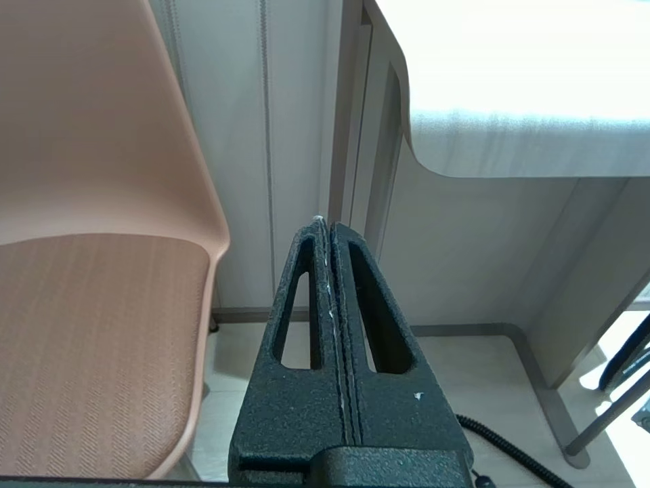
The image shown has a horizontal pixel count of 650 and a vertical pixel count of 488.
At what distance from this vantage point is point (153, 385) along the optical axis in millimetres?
408

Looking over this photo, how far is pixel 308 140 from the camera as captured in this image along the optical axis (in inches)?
29.31

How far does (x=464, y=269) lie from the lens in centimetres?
92.0

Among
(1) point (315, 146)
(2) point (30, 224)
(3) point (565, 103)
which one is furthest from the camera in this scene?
(1) point (315, 146)

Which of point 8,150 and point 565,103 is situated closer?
point 565,103

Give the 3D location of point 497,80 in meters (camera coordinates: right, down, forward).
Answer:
(0.121, -0.116, 0.324)

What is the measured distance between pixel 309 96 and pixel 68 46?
346mm

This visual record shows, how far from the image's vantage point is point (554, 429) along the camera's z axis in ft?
3.01

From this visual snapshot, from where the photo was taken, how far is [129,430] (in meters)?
0.38

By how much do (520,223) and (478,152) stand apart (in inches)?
21.31

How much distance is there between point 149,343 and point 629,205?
29.07 inches

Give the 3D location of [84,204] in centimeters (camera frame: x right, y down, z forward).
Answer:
(-31.6, -5.2, 55.3)

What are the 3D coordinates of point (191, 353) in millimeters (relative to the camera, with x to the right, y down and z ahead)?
(-137, 111, 436)

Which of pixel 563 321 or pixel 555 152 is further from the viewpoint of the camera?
pixel 563 321

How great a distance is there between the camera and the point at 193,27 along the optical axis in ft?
1.96

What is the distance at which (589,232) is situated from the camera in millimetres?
814

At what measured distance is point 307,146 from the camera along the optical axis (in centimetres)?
75.1

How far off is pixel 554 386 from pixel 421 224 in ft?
1.58

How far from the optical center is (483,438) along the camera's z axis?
91.5 centimetres

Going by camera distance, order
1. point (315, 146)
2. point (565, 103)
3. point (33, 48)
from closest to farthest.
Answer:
point (565, 103)
point (33, 48)
point (315, 146)

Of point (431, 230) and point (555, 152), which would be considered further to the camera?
point (431, 230)

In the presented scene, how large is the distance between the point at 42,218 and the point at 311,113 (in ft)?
1.38

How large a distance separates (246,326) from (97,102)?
72.3 cm
